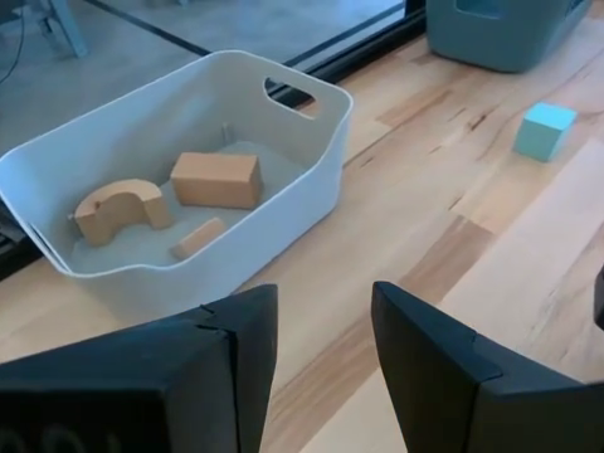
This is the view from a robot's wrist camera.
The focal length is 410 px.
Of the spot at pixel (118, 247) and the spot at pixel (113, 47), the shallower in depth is the spot at pixel (118, 247).
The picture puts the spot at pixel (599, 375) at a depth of 22 cm.
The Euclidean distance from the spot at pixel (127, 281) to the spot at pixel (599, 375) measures 24 cm.
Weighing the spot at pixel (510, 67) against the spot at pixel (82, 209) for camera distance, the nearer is the spot at pixel (82, 209).
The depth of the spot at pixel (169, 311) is 22 cm.
